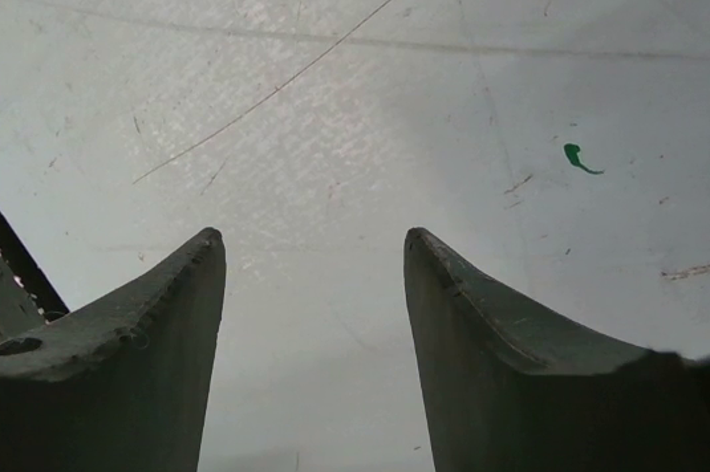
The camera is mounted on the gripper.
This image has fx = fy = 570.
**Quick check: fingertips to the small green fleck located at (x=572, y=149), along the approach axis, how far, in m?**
About 0.027 m along the axis.

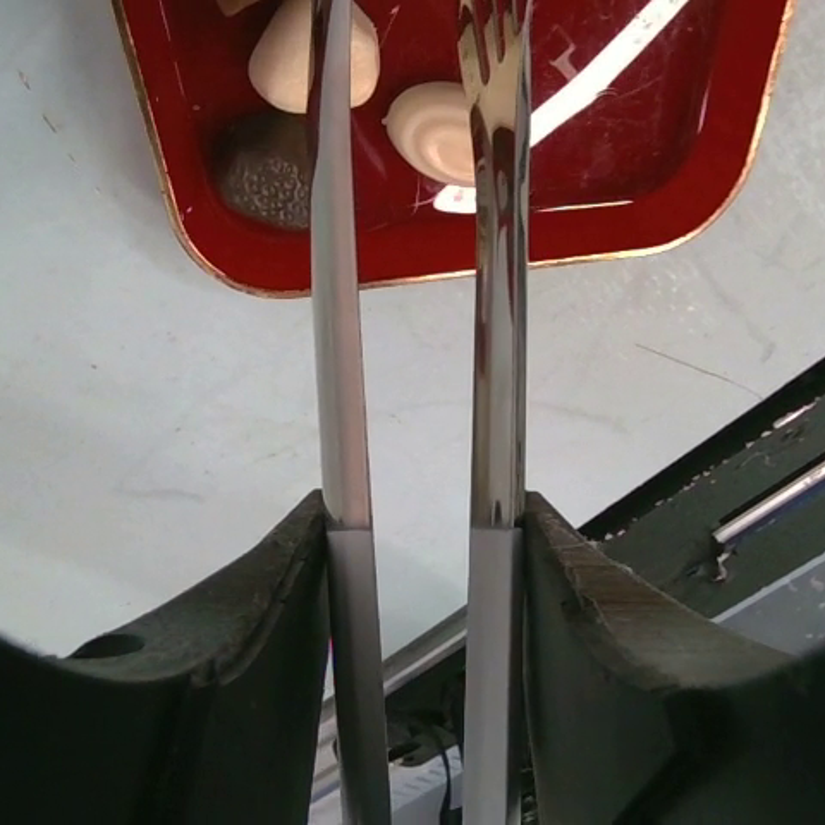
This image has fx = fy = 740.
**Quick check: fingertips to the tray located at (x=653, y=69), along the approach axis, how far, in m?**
About 0.133 m along the axis.

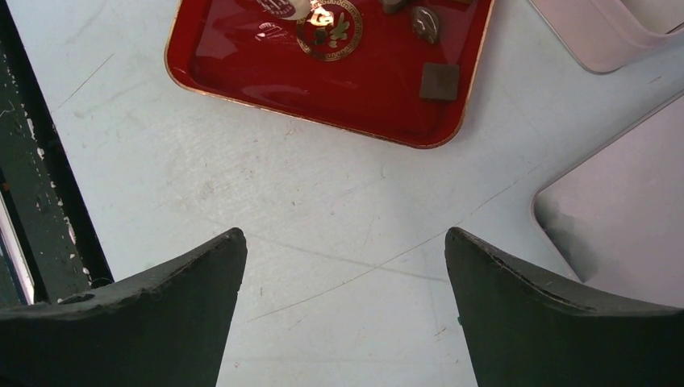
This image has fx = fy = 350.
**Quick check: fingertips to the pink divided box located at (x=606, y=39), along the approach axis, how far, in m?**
About 0.151 m along the axis.

